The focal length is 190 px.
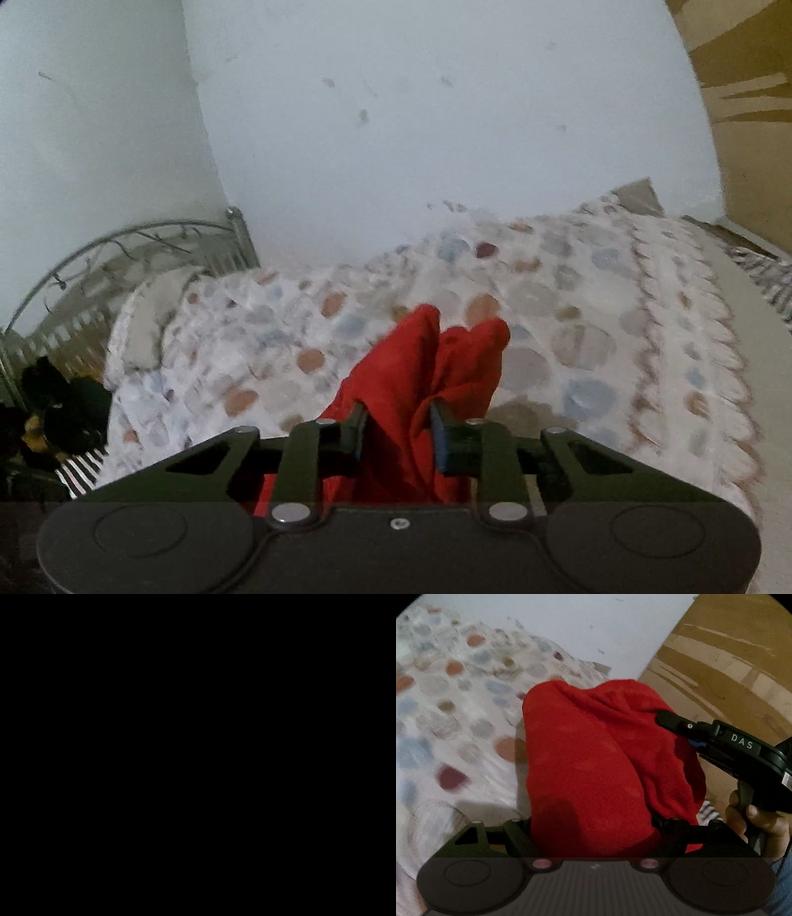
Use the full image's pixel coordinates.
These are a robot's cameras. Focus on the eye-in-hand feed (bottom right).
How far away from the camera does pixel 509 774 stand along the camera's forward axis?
0.240 metres

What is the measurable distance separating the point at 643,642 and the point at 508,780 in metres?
1.575

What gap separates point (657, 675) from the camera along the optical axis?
1305 mm

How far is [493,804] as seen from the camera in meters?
0.198

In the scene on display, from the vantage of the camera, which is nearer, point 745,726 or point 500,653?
point 500,653

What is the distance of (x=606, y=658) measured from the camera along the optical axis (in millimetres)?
1316

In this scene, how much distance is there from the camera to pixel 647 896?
0.136 ft

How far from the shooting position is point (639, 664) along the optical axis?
1.408m

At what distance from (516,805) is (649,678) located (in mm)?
1498

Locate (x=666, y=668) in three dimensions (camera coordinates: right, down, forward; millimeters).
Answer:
(554, -765, 1215)

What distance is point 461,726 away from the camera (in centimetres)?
24.5

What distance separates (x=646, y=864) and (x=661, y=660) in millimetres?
1608

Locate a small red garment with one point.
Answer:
(594, 752)

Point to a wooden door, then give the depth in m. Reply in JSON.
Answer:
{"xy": [730, 656], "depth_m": 0.744}

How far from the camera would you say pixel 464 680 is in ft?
1.008

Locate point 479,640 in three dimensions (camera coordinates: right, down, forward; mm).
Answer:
(-328, -354, 349)

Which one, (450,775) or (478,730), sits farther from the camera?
(478,730)

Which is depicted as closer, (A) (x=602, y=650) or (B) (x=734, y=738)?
(B) (x=734, y=738)

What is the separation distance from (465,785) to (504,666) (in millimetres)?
385
